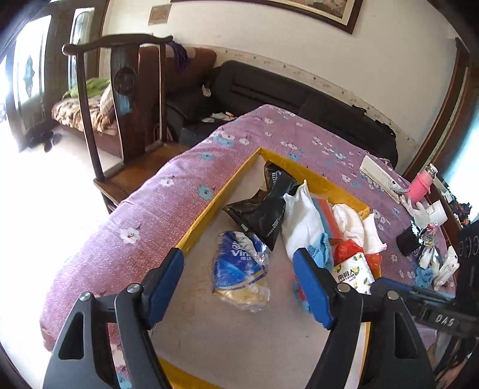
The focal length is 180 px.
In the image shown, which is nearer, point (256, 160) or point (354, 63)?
point (256, 160)

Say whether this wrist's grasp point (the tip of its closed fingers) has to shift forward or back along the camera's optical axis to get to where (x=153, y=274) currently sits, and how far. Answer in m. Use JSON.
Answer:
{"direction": "back", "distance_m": 0.051}

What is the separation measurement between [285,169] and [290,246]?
143mm

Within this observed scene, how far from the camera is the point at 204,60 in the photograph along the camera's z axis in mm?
1249

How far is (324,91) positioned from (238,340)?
1843 mm

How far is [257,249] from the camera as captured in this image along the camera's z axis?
18.4 cm

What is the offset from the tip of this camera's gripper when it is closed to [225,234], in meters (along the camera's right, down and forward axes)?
(-0.014, -0.002, 0.053)

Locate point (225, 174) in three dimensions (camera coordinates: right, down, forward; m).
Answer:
(-0.019, -0.043, 0.280)

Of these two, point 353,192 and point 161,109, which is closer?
point 353,192

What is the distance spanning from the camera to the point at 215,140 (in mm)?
354

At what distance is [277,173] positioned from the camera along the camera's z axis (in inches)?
10.02

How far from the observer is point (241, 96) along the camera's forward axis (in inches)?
54.07

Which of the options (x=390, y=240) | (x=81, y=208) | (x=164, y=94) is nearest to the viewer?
(x=390, y=240)

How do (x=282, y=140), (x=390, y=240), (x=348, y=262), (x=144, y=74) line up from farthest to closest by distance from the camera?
(x=144, y=74), (x=282, y=140), (x=390, y=240), (x=348, y=262)

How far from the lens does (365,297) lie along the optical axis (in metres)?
0.07

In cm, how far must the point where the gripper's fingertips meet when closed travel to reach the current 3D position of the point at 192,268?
6.9

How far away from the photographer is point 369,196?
390 millimetres

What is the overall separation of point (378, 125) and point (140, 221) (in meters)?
1.93

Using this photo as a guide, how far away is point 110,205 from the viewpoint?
0.61 meters

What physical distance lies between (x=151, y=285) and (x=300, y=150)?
1.471ft

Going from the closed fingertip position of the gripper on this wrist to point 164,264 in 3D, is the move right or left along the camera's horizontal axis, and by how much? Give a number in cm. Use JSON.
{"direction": "left", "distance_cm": 4.0}

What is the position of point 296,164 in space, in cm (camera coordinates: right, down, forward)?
(9.4, -6.0, 29.1)

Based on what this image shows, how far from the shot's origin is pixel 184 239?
5.83 inches

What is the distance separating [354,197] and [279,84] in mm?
1415

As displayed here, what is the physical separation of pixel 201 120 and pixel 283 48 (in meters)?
1.07

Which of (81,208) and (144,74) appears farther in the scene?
(81,208)

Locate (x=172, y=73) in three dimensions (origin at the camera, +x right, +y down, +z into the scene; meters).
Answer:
(-0.467, -0.900, 1.008)
